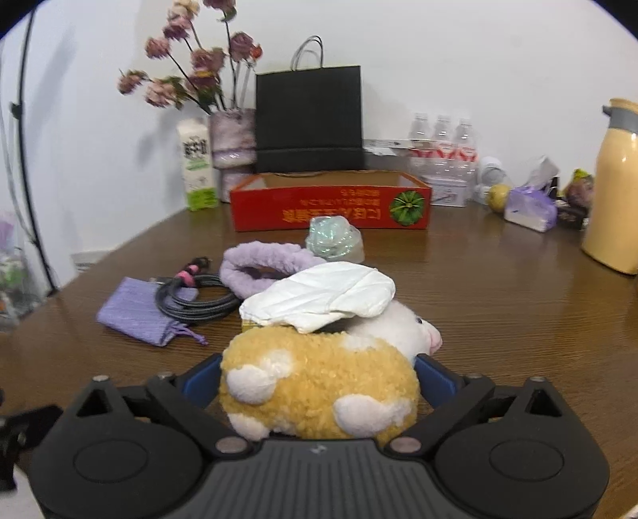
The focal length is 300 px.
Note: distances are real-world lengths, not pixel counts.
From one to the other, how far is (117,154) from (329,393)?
1106 millimetres

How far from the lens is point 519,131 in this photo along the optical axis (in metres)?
0.63

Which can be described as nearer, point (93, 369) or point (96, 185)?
point (93, 369)

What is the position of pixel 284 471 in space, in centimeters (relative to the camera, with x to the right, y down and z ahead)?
(-0.7, 3.4, 4.8)

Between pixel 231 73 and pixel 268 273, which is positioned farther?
pixel 231 73

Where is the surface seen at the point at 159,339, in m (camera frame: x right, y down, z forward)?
(-0.134, 0.043, 0.220)

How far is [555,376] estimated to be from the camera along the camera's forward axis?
0.17m

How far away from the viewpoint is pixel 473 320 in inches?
9.66

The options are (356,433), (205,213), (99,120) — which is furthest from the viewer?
(99,120)

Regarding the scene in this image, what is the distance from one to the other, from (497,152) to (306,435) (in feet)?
2.91

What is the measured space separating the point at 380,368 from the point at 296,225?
0.39 meters

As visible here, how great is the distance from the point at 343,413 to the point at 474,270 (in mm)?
307

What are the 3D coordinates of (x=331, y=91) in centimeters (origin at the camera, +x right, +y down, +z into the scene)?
(2.7, -44.8, 56.8)

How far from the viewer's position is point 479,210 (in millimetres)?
614

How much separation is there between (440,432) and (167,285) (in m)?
0.29

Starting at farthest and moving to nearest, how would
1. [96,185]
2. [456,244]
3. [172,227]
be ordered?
1. [96,185]
2. [172,227]
3. [456,244]

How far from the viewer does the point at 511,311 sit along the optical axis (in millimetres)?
252

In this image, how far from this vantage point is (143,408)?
76 mm

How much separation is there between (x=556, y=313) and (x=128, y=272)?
1.813 ft

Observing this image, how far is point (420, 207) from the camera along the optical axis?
0.45 meters

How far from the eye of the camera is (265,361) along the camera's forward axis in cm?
11.4

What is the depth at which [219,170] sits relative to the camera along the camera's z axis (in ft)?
2.30
